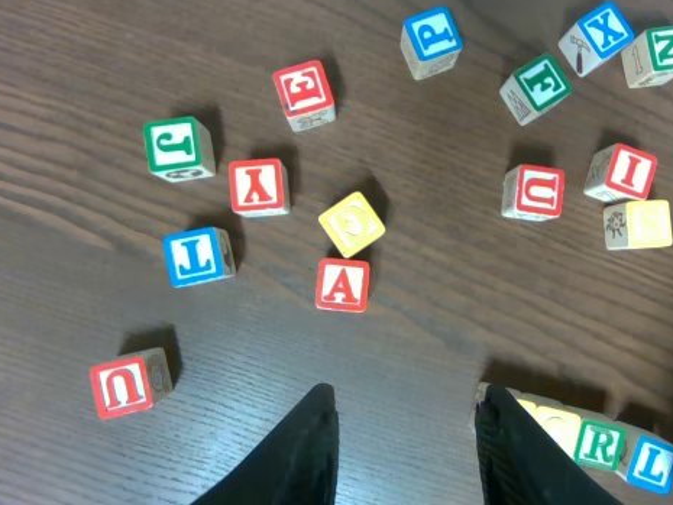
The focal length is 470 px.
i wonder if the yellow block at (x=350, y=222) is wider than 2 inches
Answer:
No.
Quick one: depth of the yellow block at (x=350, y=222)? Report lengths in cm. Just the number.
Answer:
28.3
